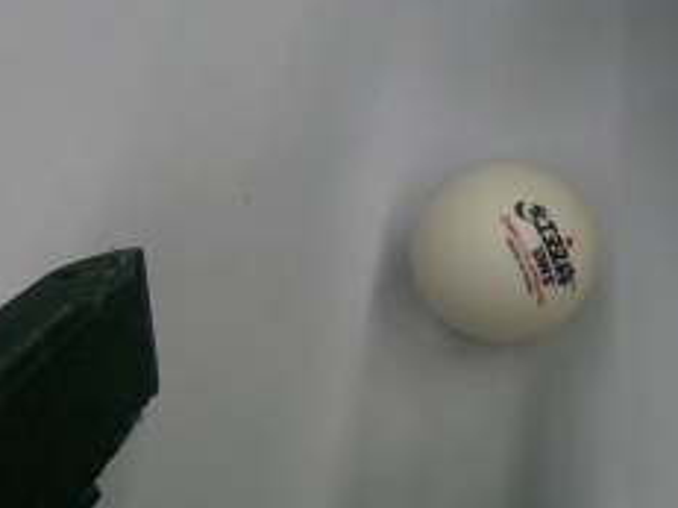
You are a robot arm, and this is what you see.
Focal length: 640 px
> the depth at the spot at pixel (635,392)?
13.9 cm
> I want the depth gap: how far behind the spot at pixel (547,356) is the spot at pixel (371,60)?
4.0 cm
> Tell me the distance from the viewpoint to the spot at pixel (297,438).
14.8 cm
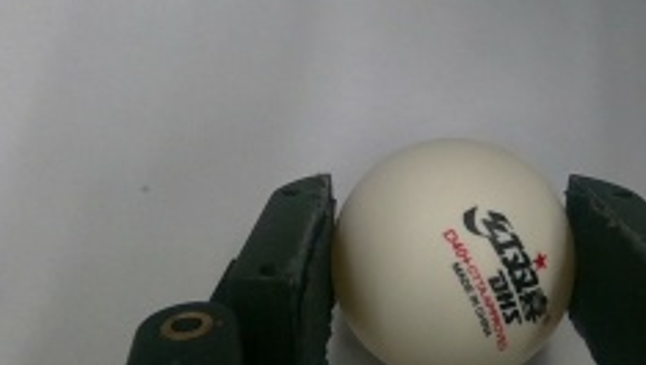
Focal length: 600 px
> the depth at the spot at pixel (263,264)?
7.1 cm
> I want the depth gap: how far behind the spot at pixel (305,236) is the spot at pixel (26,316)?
4.8 cm
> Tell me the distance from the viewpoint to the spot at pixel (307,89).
13.8 cm
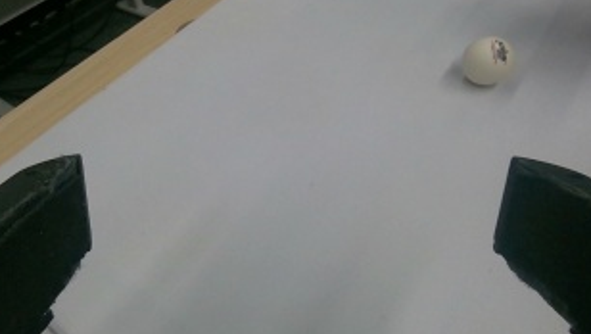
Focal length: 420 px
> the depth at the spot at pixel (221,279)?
26.9 cm
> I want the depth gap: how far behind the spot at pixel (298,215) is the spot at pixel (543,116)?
4.9 cm
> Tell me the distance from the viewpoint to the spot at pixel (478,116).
35.0 cm
